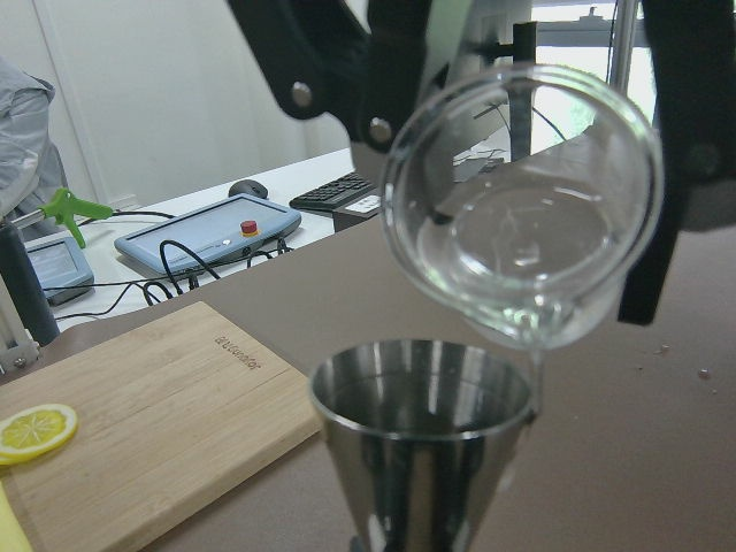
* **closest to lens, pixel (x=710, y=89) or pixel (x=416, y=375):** Pixel (x=710, y=89)
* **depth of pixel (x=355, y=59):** 122mm
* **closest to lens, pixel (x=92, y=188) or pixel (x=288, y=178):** Pixel (x=288, y=178)
